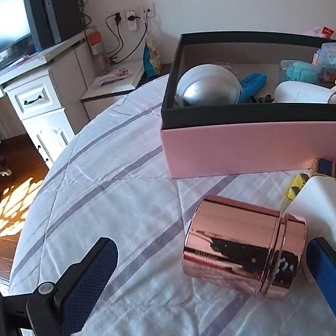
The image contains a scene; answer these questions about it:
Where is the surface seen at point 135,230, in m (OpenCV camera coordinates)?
(-0.022, 0.041, 0.146)

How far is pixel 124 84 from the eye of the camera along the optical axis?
1035 mm

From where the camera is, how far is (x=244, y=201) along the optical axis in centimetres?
14.9

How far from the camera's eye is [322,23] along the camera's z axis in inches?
37.19

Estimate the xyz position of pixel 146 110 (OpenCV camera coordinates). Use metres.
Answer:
(-0.026, -0.065, 0.256)

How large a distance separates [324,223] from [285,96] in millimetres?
115

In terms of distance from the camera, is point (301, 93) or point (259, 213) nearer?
point (259, 213)

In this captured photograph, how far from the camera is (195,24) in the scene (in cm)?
109.9

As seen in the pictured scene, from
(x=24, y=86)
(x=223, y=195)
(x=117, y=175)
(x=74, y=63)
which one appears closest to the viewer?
(x=223, y=195)

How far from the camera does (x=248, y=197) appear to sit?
150 millimetres

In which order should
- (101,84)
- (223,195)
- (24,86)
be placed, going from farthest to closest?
(101,84)
(24,86)
(223,195)

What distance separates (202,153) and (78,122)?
1035 millimetres

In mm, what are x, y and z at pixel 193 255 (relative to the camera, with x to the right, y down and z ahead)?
(10, 38, 94)

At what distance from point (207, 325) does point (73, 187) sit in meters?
0.148

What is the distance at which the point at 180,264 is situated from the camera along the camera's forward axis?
0.408ft

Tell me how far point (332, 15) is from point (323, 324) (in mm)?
1577

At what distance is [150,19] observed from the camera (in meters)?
1.099

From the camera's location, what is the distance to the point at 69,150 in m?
0.228

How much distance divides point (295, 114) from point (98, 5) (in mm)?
1380

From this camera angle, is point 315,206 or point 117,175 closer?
point 315,206

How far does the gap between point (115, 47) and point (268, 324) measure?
55.72 inches

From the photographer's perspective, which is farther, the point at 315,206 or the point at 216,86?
the point at 216,86

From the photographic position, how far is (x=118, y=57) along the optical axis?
123.8cm
